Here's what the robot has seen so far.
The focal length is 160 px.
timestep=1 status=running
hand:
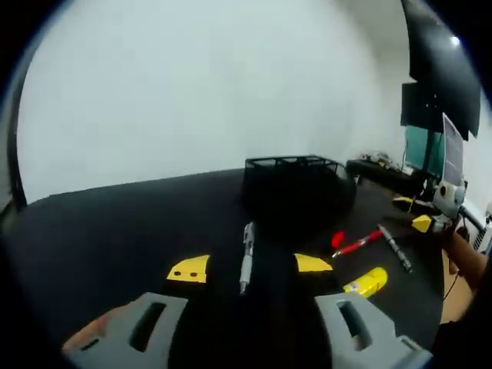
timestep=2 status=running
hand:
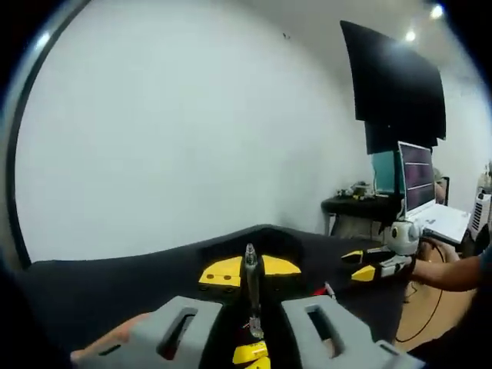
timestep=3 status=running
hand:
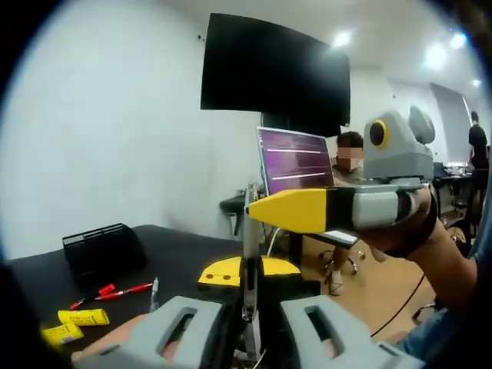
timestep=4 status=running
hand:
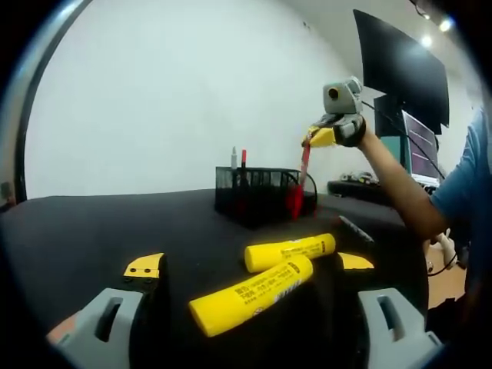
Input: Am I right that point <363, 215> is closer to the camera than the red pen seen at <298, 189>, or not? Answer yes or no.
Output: No
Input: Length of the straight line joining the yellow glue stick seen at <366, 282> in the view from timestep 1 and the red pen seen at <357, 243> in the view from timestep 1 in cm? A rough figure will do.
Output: 10 cm
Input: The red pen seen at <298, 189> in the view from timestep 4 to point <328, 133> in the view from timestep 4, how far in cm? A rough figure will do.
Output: 10 cm
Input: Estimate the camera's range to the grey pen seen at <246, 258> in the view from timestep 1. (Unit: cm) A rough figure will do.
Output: 18 cm
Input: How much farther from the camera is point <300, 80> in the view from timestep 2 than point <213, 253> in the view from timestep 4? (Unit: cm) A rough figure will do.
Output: 85 cm
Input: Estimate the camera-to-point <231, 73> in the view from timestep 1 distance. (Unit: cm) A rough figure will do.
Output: 46 cm
